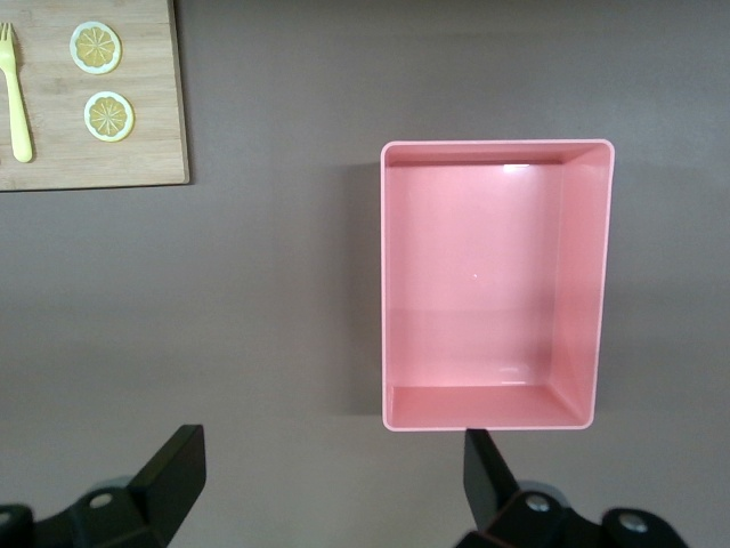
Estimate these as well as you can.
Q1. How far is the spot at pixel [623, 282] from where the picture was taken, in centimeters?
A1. roughly 57.1 cm

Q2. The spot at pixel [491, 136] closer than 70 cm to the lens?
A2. yes

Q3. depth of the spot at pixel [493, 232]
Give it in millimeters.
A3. roughly 566 mm

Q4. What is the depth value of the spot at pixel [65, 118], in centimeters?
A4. roughly 53.7 cm

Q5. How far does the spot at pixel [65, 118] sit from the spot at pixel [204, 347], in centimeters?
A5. roughly 33.2 cm

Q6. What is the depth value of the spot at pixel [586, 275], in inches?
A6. roughly 19.8 in

